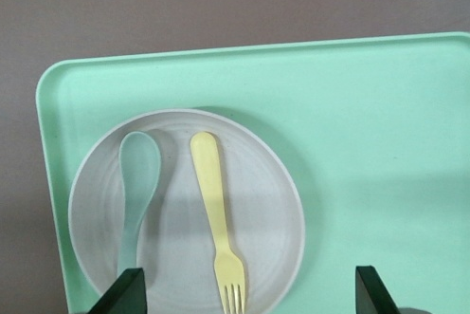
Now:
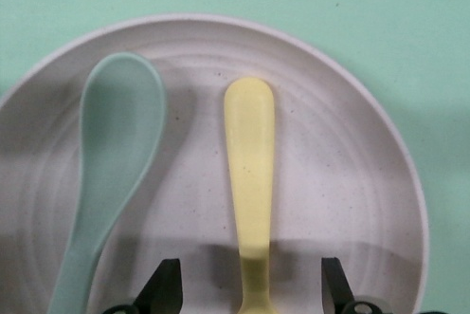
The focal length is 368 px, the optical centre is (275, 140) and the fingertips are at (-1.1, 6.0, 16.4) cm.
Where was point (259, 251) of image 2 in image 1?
[219, 220]
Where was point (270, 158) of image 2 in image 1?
[218, 173]
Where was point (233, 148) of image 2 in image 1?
[198, 170]
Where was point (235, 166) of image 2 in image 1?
[201, 179]
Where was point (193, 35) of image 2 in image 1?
[169, 116]
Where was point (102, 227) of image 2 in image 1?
[138, 217]
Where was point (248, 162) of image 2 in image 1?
[206, 176]
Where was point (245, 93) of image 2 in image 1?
[200, 141]
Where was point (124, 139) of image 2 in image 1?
[143, 173]
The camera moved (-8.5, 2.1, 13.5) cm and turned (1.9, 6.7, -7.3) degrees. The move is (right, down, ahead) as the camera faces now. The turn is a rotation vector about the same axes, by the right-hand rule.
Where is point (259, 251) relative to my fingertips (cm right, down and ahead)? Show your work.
In image 1: (219, 220)
Lens distortion: small
Corrected for the turn = (219, 220) rotated by (-1.9, -6.7, 7.3) degrees = (162, 224)
Disparity in x = 162 - 259 = -97 px
Pixels from centre = 162 - 275 = -113 px
Depth = (focal length × move right - pixels from centre × move ahead) / disparity = (368 × (-8.5) - (-113) × 13.5) / (-97) = (-3128 - (-1525.5)) / (-97) = -1602.5 / (-97) = 16.5 cm
Right of the camera = (x - centre x) × depth / focal length = (259 - 275) × 16.5 / 368 = -0.7 cm
Down from the camera = (y - centre y) × depth / focal length = (251 - 140) × 16.5 / 368 = 5.0 cm
From the fingertips = (right, down, depth) - fingertips = (-0.7, 5.0, 16.5) - (-1.1, 6.0, 16.4) = (0.4, -1.0, 0.1) cm
Between the fingers? yes
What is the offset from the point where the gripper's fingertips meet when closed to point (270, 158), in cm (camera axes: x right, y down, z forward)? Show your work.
In image 1: (218, 173)
Lens distortion: small
Corrected for the turn = (218, 173) rotated by (-1.9, -6.7, 7.3) degrees = (168, 176)
Disparity in x = 168 - 270 = -102 px
Pixels from centre = 168 - 275 = -107 px
Depth = (focal length × move right - pixels from centre × move ahead) / disparity = (368 × (-8.5) - (-107) × 13.5) / (-102) = (-3128 - (-1444.5)) / (-102) = -1683.5 / (-102) = 16.5 cm
Right of the camera = (x - centre x) × depth / focal length = (270 - 275) × 16.5 / 368 = -0.2 cm
Down from the camera = (y - centre y) × depth / focal length = (158 - 140) × 16.5 / 368 = 0.8 cm
From the fingertips = (right, down, depth) - fingertips = (-0.2, 0.8, 16.5) - (-1.1, 6.0, 16.4) = (0.9, -5.2, 0.1) cm
Between the fingers? no
